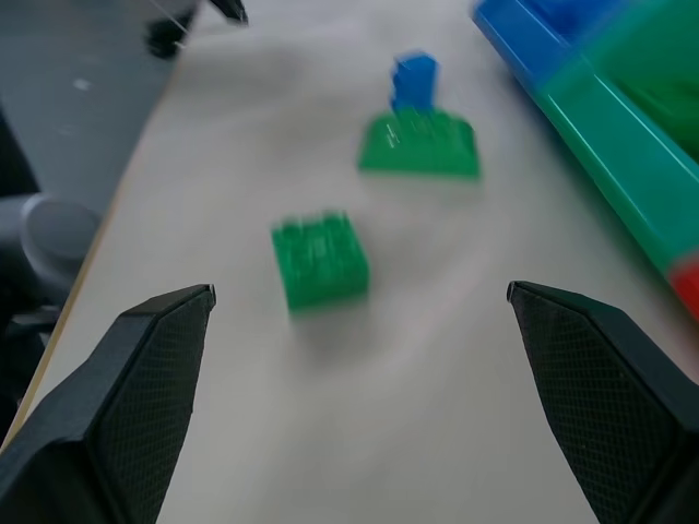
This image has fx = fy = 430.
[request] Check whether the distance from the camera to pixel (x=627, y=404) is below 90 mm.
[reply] yes
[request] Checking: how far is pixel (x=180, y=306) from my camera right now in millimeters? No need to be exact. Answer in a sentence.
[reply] Looking through the camera, pixel (x=180, y=306) is about 82 mm away.
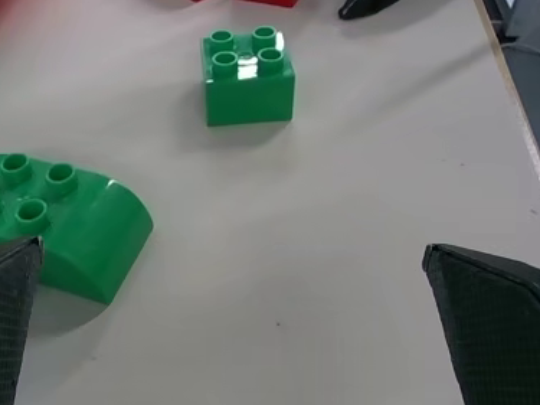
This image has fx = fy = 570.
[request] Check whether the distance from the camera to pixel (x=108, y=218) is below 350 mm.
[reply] yes
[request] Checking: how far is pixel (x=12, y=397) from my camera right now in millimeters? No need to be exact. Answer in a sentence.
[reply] Looking through the camera, pixel (x=12, y=397) is about 81 mm away.
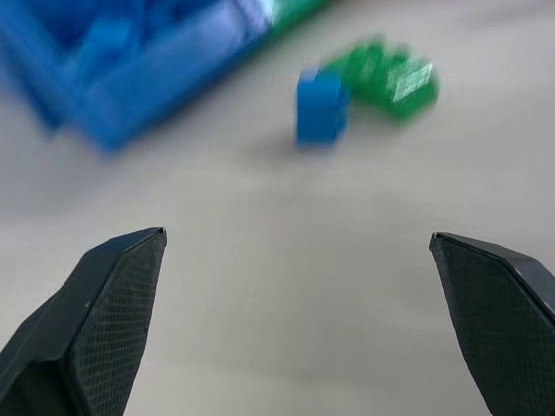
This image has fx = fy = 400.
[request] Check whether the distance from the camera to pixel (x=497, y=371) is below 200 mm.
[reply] yes
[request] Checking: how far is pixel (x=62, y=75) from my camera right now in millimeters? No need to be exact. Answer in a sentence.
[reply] Looking through the camera, pixel (x=62, y=75) is about 178 mm away.
